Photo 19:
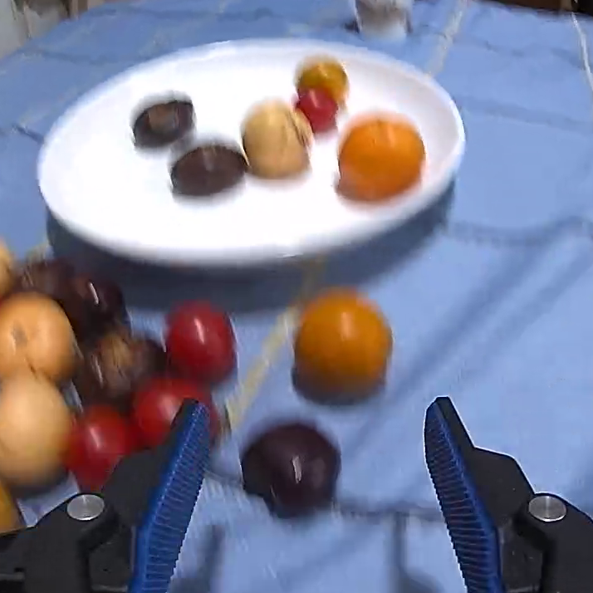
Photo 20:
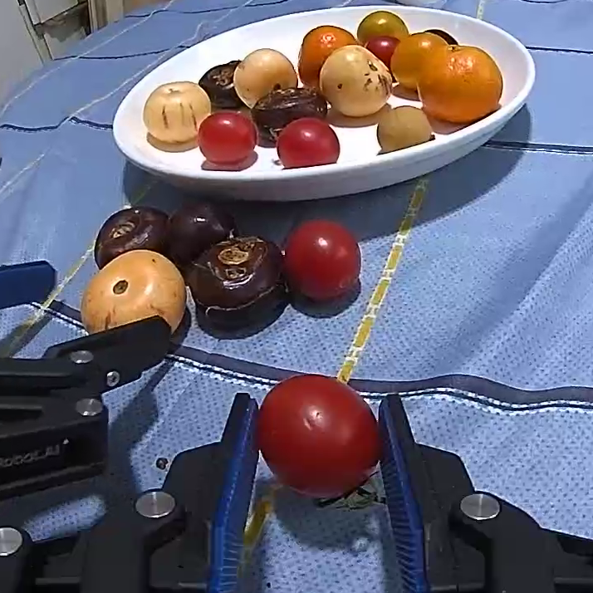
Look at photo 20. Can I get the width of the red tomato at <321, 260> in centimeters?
Approximately 2.9 cm.

